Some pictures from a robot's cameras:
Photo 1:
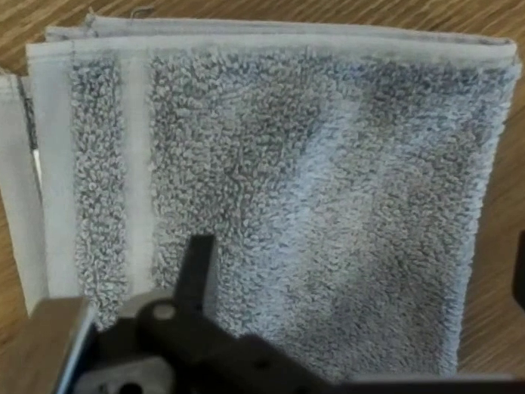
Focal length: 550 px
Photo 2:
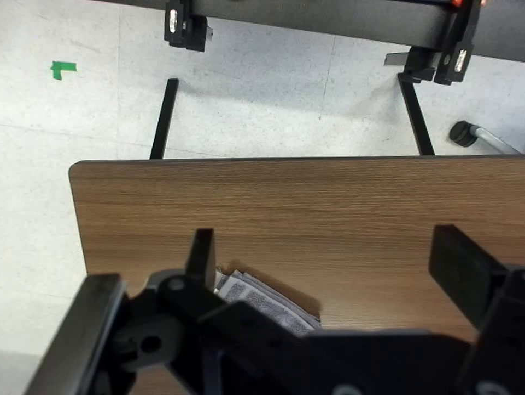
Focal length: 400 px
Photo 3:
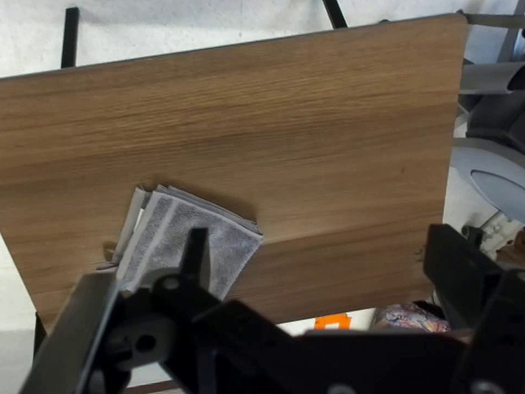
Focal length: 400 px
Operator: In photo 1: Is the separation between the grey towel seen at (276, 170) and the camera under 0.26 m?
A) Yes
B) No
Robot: A
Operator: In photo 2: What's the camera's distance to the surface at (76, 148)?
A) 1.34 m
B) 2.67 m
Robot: A
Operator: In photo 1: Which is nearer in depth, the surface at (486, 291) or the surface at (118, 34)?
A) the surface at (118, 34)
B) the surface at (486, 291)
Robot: A
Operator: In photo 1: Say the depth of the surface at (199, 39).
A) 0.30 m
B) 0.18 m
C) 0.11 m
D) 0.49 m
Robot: B
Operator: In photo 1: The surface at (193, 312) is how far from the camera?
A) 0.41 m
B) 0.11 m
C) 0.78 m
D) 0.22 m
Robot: B
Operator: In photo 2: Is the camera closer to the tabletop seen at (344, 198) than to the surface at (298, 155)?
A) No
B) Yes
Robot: B
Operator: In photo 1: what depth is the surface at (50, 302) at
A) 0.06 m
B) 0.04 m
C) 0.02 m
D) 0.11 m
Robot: D
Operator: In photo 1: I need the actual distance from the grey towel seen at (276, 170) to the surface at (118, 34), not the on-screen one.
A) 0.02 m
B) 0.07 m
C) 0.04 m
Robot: B
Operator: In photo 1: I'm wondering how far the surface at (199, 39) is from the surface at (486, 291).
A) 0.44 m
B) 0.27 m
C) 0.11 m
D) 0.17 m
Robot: D
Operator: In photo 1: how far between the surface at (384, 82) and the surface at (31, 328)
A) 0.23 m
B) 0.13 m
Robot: B
